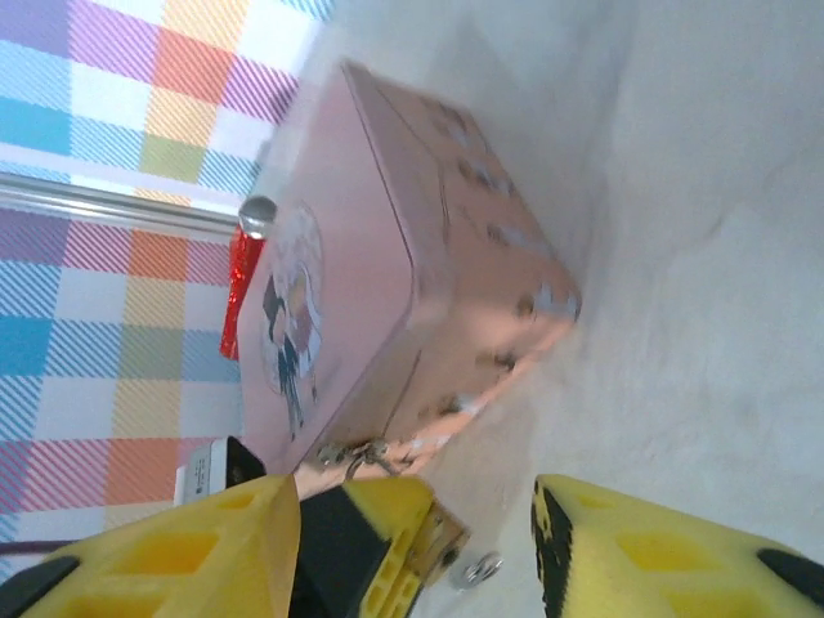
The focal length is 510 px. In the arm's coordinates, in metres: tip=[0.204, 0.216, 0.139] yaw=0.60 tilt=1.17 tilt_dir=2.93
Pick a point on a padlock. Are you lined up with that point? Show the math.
Padlock: pixel (444, 547)
Spot straight below the gripper: (765, 476)
Offset right in the picture ≈ -0.107 m
Offset up in the picture ≈ -0.031 m
Picture right, in the arm's axes = (cos(yaw), sin(yaw)) = (cos(0.60), sin(0.60)) = (0.825, 0.565)
Picture up, in the arm's axes = (-sin(yaw), cos(yaw)) = (-0.565, 0.825)
Move = offset right × picture right + offset up × picture up = -0.107 × (0.825, 0.565) + (-0.031) × (-0.565, 0.825) = (-0.071, -0.086) m
Goal = tip + move = (0.204, 0.216) + (-0.071, -0.086) = (0.133, 0.130) m
Length of the move = √((-0.071)² + (-0.086)²) = 0.112 m
Lined up (within 0.02 m)? 0.112 ≥ 0.02, so no
